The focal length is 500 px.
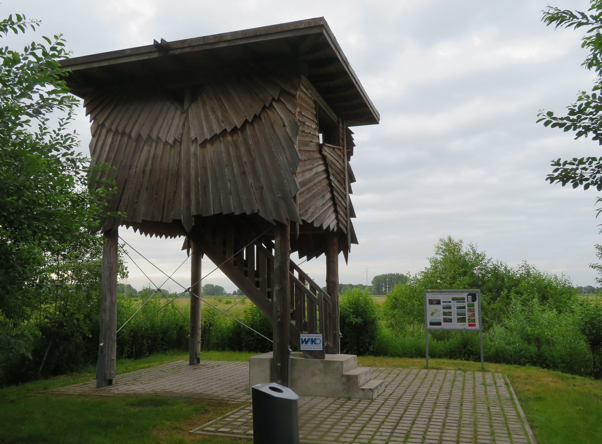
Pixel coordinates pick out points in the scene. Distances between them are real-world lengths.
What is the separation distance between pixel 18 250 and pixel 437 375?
345 inches

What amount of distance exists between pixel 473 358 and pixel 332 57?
30.9 ft

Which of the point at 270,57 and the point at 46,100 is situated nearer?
the point at 46,100

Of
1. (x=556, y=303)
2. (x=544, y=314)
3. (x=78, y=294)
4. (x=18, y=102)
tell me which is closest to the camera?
(x=18, y=102)

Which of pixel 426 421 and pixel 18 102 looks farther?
pixel 426 421

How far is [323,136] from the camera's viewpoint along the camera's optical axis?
37.7ft

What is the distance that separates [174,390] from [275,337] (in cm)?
218

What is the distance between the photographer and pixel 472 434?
20.2 feet

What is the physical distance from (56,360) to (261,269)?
518 centimetres

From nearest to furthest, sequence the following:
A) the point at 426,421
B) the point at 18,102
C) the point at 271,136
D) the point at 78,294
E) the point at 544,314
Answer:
the point at 18,102 → the point at 426,421 → the point at 271,136 → the point at 78,294 → the point at 544,314

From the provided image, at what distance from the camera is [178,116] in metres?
9.14

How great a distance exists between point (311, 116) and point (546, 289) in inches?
1029

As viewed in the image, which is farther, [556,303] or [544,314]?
[556,303]

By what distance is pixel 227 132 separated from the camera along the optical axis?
340 inches

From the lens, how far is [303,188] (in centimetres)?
864

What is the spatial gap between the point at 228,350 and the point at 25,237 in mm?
11992

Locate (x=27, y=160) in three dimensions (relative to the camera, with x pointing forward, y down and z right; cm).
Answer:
(414, -51, -228)

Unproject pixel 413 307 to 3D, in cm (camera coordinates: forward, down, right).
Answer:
(2560, 430, 565)

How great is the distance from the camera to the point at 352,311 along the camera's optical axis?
14.8 m

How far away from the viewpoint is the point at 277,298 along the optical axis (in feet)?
27.1

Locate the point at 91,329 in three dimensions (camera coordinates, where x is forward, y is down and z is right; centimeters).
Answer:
(1211, 260, -508)

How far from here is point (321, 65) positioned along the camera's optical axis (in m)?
8.68

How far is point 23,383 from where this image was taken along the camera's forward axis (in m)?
9.97
